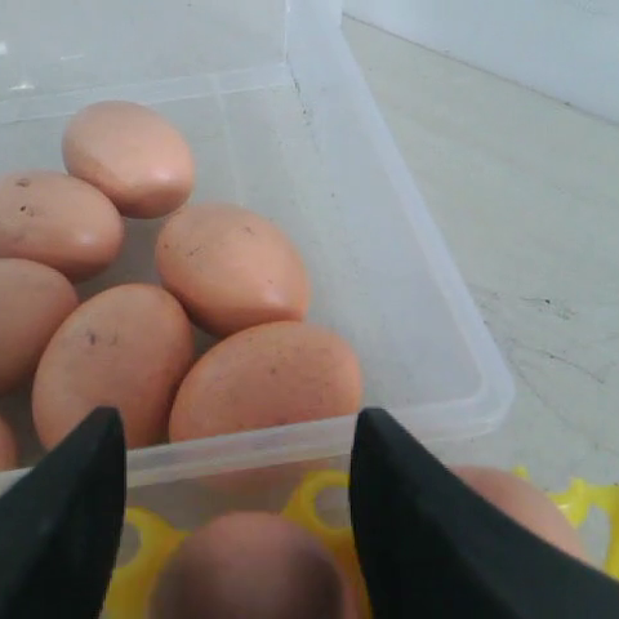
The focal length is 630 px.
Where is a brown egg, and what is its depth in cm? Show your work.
Location: (124, 148)
Edge pixels: (103, 192), (162, 117)
Size in pixels = √((162 − 103)² + (192 − 117)²) = 95 px
True size ≈ 3.8 cm
Depth = focal length × true size ÷ size in pixels = 630 × 3.8 ÷ 95 = 25.2 cm
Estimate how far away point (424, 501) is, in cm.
8.5
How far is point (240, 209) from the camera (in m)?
0.21
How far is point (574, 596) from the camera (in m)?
0.06
